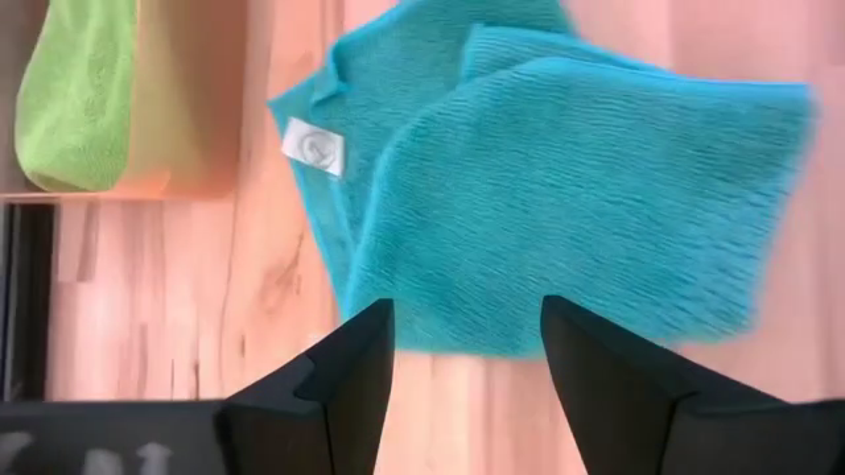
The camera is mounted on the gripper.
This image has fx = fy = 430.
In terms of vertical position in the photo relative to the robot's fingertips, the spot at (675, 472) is further down.
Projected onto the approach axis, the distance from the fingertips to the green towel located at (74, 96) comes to 13.8 centimeters.
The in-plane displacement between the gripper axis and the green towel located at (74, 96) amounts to 19.6 centimeters to the left and 5.1 centimeters up.
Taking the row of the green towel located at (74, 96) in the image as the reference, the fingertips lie below it.
